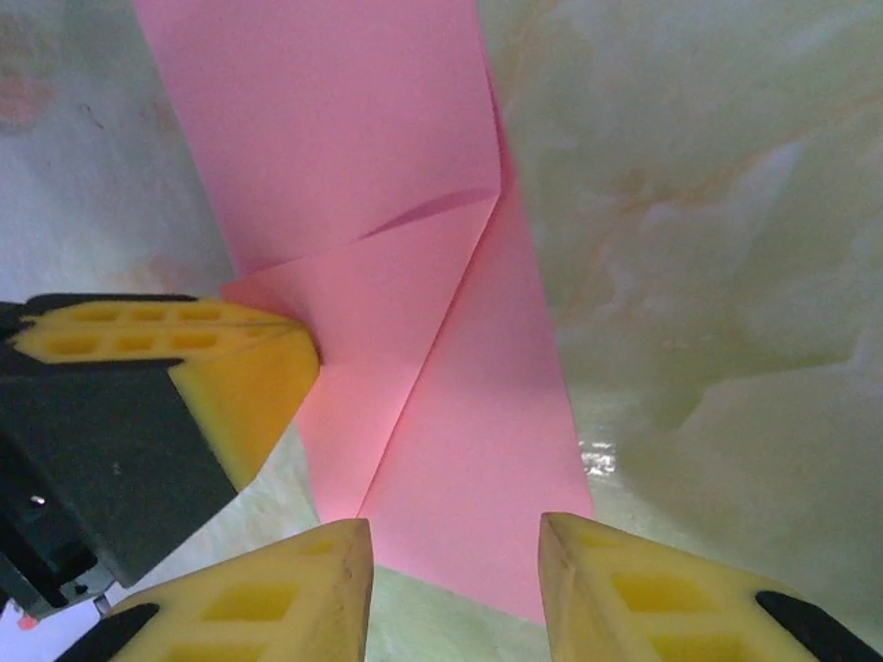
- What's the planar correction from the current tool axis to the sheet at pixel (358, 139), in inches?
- 0.8 in left and 2.4 in up
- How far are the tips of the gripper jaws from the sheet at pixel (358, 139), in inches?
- approx. 3.2 in
